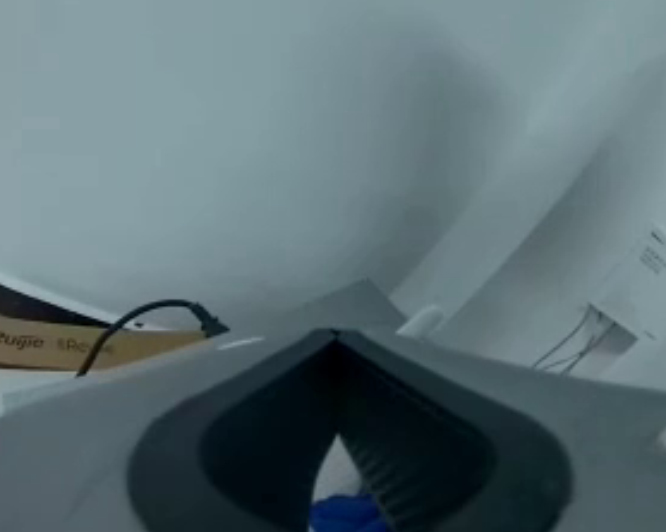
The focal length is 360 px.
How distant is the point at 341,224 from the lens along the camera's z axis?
51.2cm

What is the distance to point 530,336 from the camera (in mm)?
663

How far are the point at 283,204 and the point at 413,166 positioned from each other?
0.597ft

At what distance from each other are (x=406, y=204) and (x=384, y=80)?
7.51 inches

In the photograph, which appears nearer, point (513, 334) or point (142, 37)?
point (142, 37)

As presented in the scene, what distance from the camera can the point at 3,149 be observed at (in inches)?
13.23

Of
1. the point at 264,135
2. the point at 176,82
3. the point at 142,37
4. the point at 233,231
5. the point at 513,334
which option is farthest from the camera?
the point at 513,334

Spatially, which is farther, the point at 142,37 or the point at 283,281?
the point at 283,281

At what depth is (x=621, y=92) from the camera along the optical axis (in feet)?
1.154

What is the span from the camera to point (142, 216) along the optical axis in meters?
0.441

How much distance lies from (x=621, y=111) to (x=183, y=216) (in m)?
0.584

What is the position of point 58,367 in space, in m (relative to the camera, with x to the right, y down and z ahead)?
(-0.296, 0.130, 0.359)

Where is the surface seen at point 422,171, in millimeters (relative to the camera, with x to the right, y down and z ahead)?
(125, -126, 476)

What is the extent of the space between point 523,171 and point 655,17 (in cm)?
28.2

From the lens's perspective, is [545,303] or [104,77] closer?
[104,77]

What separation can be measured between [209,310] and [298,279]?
15.1cm

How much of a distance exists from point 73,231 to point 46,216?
40 mm

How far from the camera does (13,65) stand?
27.4cm

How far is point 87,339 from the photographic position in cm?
39.6

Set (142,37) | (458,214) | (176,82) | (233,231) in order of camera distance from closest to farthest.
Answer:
(142,37) → (176,82) → (233,231) → (458,214)

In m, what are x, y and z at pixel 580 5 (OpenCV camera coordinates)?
(0.343, -0.322, 0.340)

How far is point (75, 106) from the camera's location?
32.5cm

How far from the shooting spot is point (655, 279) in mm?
619
